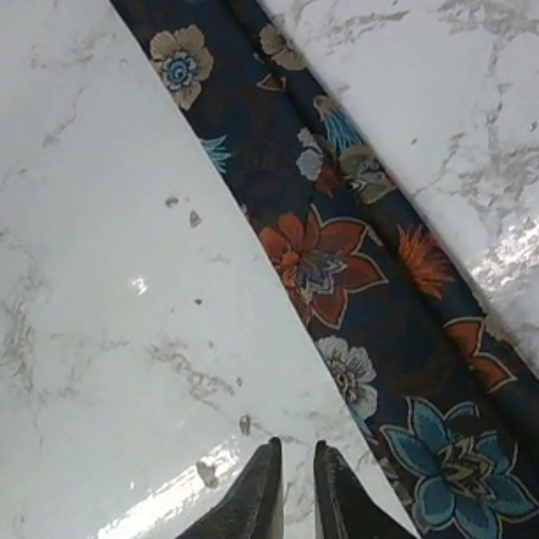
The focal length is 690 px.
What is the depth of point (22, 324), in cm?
28.4
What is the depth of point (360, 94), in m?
0.193
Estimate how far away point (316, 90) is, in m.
0.197
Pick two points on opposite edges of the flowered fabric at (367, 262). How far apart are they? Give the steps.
True span ≈ 4.2 cm
Edges: (296, 315), (423, 222)
Span in the image = √((423 − 296)² + (315 − 222)²) = 157 px
